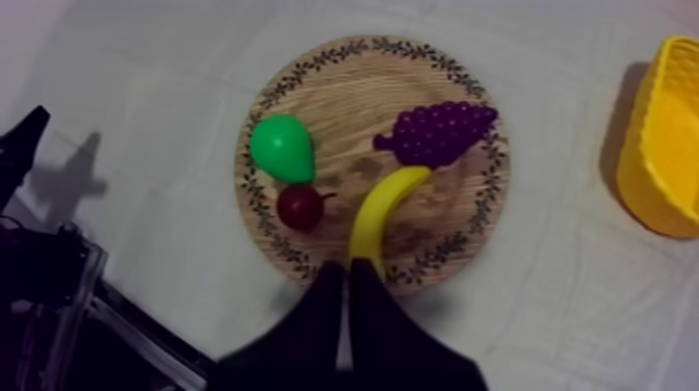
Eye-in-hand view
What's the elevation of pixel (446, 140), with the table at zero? 46mm
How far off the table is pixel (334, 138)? 0mm
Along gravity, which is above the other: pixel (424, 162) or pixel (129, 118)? pixel (424, 162)
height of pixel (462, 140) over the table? 43mm
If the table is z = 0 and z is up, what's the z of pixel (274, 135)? 58mm
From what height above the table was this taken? 423mm
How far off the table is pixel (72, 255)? 32mm
